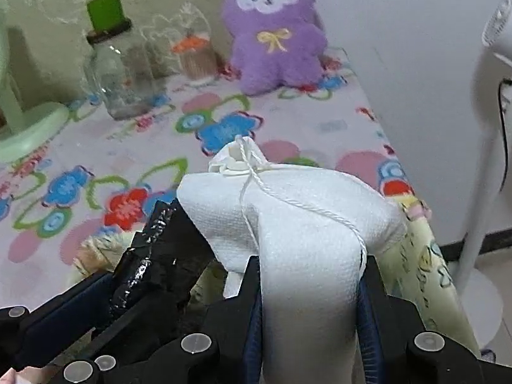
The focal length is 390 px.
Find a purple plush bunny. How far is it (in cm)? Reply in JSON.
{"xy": [280, 43], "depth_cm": 50.3}
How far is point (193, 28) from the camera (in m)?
0.605
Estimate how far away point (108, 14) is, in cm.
45.1
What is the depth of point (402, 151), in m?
0.813
